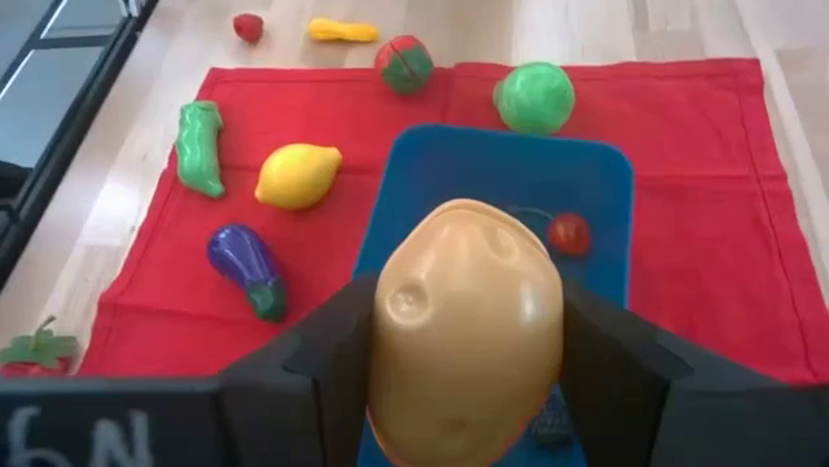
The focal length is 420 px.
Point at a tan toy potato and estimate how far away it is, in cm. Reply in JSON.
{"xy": [468, 300], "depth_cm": 8.3}
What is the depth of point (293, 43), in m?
0.389
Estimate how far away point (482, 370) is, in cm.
8.2
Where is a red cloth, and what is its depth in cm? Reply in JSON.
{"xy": [723, 283], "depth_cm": 24.3}
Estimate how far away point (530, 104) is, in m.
0.273
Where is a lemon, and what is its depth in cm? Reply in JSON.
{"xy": [301, 167], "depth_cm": 28.1}
